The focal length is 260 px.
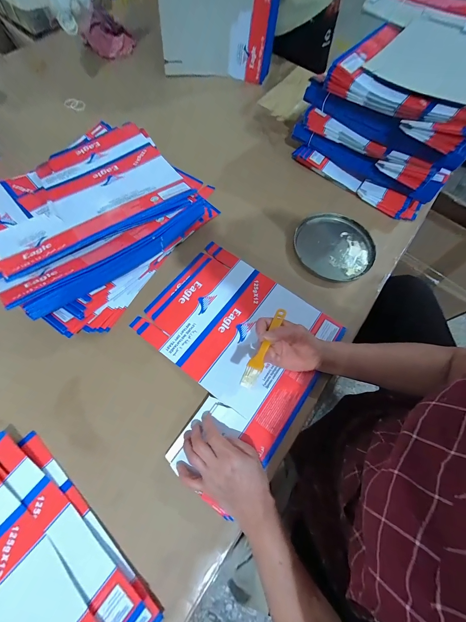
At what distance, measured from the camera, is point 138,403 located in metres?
0.405

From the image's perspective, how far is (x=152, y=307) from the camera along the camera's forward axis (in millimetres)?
468

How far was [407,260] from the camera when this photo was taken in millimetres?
935

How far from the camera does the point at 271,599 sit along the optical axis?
0.930 ft

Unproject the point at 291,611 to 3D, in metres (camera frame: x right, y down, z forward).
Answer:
(0.063, 0.321, 0.271)

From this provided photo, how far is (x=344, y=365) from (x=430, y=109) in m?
0.481

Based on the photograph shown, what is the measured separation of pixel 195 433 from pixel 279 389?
0.147 metres

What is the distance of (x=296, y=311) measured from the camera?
1.590 feet

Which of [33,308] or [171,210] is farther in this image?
[171,210]

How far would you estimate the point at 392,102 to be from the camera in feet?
1.566

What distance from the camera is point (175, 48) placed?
2.318 feet

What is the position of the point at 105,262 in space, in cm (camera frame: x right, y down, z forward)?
(-20.9, -7.8, 41.9)

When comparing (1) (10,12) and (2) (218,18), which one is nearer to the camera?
(2) (218,18)

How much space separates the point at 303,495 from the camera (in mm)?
400

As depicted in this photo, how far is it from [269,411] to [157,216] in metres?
0.385

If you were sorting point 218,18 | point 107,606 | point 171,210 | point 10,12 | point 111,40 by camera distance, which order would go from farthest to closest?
1. point 10,12
2. point 111,40
3. point 218,18
4. point 171,210
5. point 107,606

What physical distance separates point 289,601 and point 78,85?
1227 mm

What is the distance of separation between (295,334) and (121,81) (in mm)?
927

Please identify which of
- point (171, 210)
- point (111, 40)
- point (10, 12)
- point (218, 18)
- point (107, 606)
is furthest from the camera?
point (10, 12)

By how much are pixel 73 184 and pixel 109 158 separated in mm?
96

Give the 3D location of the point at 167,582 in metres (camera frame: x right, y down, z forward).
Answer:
(-0.083, 0.345, 0.323)

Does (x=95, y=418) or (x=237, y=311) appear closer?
(x=95, y=418)

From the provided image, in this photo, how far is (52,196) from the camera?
501mm
